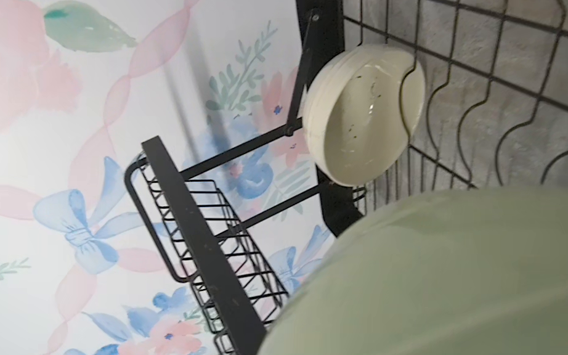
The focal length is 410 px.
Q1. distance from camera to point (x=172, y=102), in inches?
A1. 19.8 inches

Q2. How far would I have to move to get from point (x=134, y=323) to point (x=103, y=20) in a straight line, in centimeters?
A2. 43.4 centimeters

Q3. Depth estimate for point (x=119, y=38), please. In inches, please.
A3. 17.4 inches

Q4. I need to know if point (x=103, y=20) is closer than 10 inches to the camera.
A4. no

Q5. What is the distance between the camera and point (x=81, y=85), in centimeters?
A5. 44.7 centimeters

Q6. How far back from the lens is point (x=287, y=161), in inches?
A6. 24.8 inches

